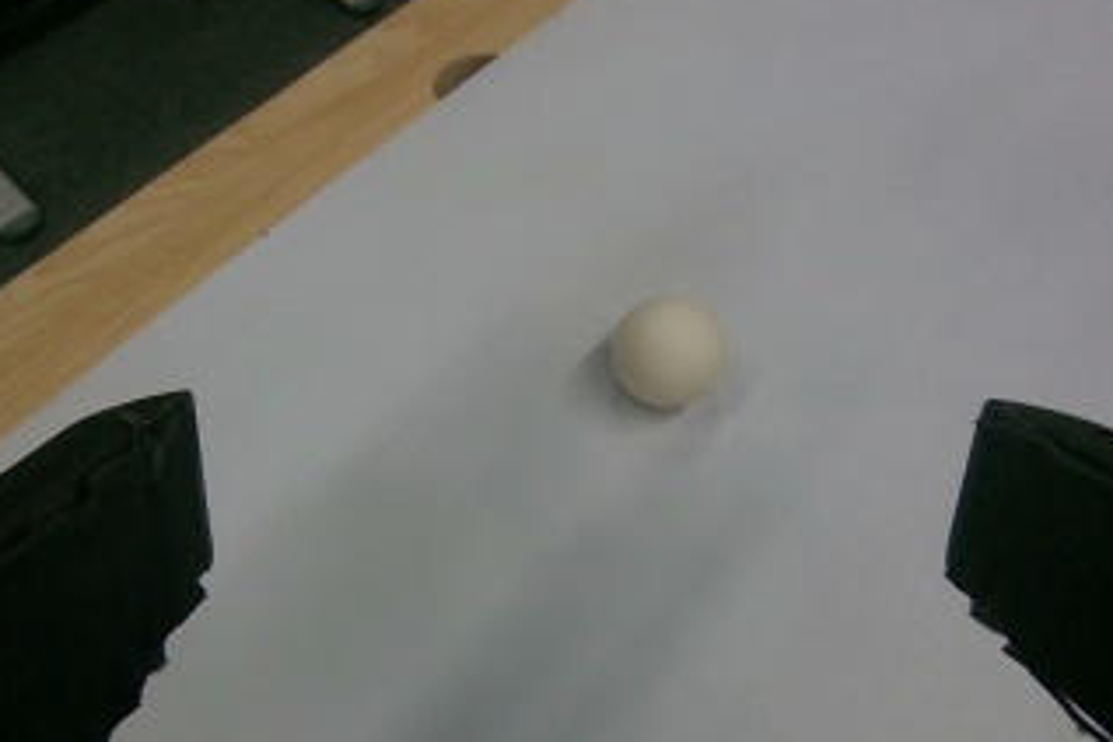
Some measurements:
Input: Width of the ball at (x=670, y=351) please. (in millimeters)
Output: Maybe 40 millimetres.
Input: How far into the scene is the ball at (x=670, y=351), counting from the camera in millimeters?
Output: 258 millimetres.
